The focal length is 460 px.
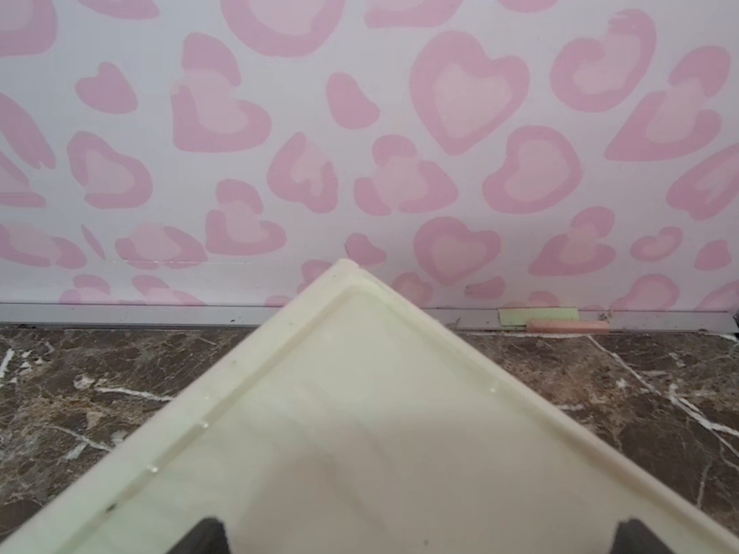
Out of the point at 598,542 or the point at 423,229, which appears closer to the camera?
the point at 598,542

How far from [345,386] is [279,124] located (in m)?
0.236

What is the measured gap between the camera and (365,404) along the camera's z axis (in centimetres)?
12.1

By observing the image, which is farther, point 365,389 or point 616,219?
point 616,219

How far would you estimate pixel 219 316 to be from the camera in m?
0.440

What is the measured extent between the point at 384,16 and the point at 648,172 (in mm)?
210

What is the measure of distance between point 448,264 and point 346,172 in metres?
0.120

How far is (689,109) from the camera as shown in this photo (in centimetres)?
27.6

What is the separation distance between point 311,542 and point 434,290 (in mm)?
326

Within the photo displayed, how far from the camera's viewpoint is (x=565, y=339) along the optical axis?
1.249ft

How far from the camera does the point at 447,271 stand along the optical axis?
40.1 centimetres

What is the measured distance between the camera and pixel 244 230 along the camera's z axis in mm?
388

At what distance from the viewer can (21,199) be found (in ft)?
1.269

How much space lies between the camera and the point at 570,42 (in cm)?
25.9

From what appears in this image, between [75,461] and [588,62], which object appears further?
[75,461]

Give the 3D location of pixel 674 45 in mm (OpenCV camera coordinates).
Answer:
(180, -127, 252)

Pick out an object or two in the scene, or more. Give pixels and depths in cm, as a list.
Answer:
- cabinet [371, 404]: 12.1 cm

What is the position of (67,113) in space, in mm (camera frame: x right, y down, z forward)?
(-199, -101, 330)
